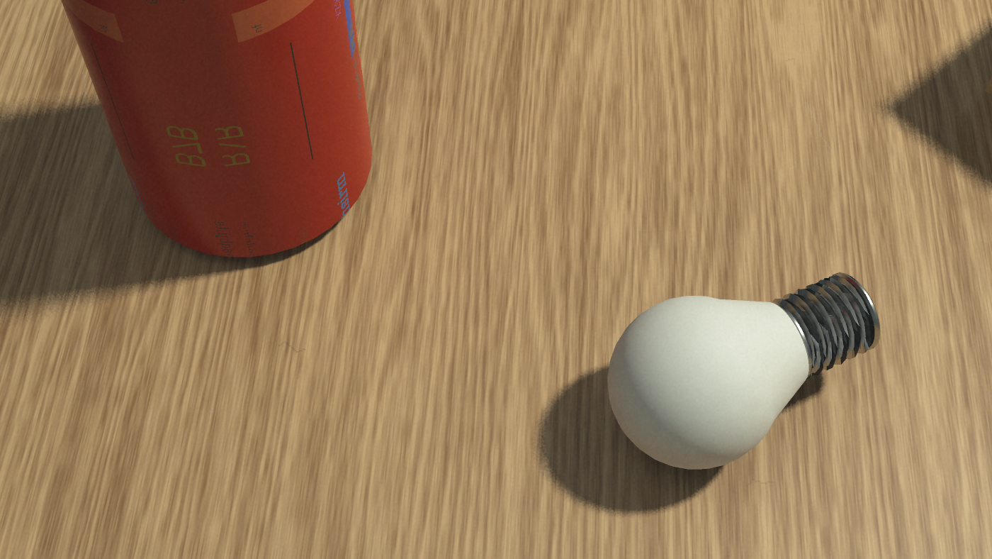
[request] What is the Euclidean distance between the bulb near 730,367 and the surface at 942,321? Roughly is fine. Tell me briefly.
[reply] ~10 centimetres
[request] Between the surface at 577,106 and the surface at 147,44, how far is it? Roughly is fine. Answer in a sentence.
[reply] I'd say 18 centimetres.
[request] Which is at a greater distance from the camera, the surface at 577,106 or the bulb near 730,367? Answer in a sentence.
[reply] The surface at 577,106 lies farther out.
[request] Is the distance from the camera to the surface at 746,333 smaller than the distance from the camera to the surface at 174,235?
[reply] yes
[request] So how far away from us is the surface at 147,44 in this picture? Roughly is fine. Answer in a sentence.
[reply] Its depth is about 36 centimetres.
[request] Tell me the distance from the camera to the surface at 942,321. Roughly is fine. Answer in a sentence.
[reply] It's 43 centimetres away.
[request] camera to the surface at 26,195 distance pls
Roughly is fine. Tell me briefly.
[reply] Roughly 46 centimetres from the viewpoint.
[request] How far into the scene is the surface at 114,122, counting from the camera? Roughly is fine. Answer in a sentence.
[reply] Its depth is about 40 centimetres.
